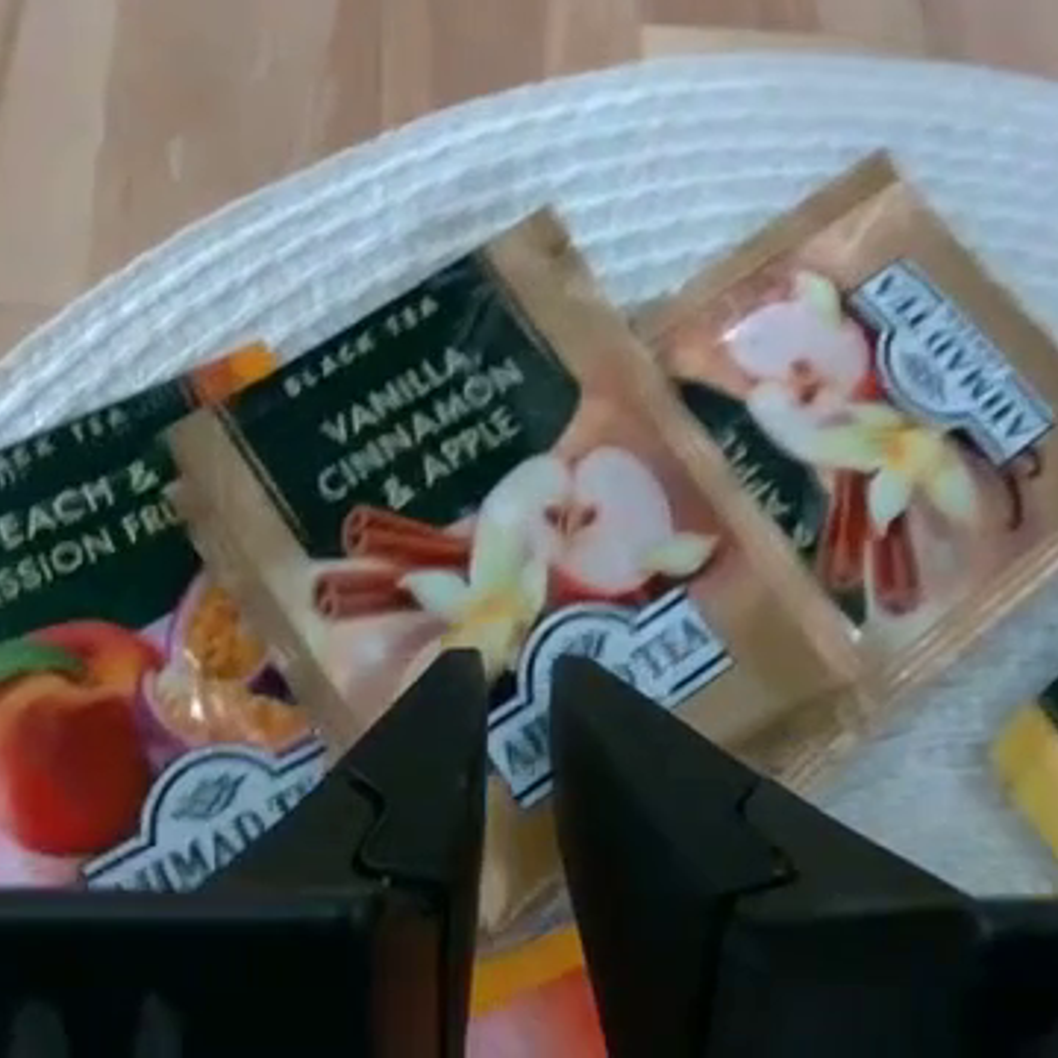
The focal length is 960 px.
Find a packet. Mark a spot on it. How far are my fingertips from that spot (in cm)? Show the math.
Where the fingertips would meet: pixel (536, 703), depth: about 11.0 cm
Packet: pixel (941, 456), depth: about 14.1 cm
Forward = object depth - fingertip depth = 14.1 - 11.0 = 3.1 cm
Right of the fingertips: about 6.3 cm
Down from the fingertips: about -3.1 cm
Straight-line distance = sqrt(forward^2 + right^2 + down^2) = sqrt(3.1^2 + 6.3^2 + (-3.1)^2) = 7.7 cm
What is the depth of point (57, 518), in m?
0.13
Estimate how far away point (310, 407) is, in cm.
13.4
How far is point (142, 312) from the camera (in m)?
0.14
